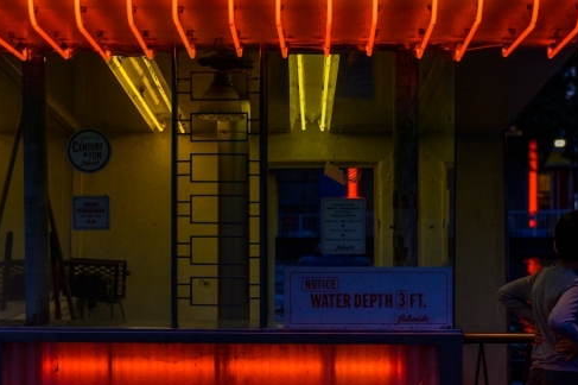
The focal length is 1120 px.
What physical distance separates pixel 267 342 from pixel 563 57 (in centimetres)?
279

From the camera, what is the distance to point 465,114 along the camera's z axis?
8.30 metres

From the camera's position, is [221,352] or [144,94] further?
[144,94]

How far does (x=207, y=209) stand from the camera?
696 centimetres

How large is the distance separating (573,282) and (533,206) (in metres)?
68.8

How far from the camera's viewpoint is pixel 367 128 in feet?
24.3

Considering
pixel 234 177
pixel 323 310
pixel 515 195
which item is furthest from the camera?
pixel 515 195

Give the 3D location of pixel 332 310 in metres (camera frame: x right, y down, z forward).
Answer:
(0.22, 0.61, 5.82)

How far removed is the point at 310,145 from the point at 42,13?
9.60 feet

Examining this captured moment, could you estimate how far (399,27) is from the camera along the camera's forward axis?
6.01 m

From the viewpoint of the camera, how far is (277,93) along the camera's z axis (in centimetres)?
748

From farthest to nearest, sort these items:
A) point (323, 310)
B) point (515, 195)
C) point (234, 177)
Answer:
point (515, 195), point (234, 177), point (323, 310)

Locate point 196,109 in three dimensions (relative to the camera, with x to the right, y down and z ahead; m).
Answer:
(-0.56, -0.50, 6.77)

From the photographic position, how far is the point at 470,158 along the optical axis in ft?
27.9

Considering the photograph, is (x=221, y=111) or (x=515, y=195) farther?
(x=515, y=195)

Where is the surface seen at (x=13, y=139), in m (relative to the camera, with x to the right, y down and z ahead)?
(-1.65, -0.32, 6.63)

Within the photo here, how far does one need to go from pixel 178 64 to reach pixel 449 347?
7.83 feet

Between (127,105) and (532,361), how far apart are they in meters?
2.81

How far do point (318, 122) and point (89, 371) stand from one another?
2795 millimetres

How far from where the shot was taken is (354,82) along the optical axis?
7316 millimetres

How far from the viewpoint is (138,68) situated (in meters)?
7.14

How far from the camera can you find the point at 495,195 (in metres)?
8.42
